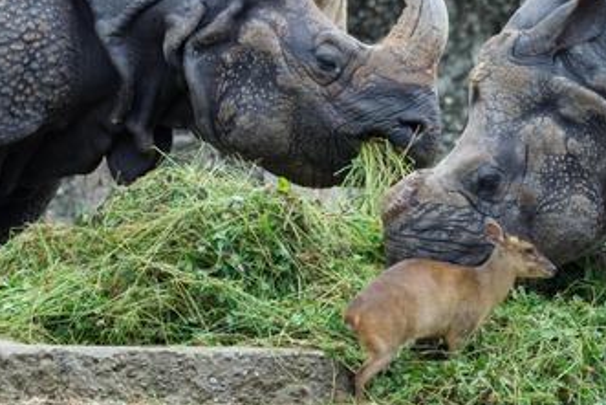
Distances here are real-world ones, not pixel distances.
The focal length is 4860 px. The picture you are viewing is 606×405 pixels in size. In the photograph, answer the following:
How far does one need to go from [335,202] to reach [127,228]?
2.31 metres

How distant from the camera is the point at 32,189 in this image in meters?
19.2

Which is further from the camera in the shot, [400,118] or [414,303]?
[400,118]

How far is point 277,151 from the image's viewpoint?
61.0 feet

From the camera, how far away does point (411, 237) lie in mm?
16738

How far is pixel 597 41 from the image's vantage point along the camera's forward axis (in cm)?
1765

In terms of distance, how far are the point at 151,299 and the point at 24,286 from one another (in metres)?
0.67

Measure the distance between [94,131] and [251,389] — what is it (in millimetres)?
3618

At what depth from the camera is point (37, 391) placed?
15174 mm

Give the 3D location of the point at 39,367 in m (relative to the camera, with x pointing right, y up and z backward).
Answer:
(-0.82, -0.52, -15.20)

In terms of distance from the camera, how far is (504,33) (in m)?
17.8

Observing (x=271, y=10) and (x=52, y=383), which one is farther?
(x=271, y=10)

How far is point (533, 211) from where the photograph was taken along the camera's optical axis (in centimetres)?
1716

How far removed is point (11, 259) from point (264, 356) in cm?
193

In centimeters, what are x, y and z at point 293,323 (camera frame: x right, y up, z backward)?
(-3, -39, -1572)

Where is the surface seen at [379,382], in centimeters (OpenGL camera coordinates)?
(25, -58, -1560)

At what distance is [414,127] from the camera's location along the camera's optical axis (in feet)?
61.4

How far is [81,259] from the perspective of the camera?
16.6 m

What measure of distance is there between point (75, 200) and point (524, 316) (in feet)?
40.2

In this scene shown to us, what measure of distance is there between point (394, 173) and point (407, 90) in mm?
364
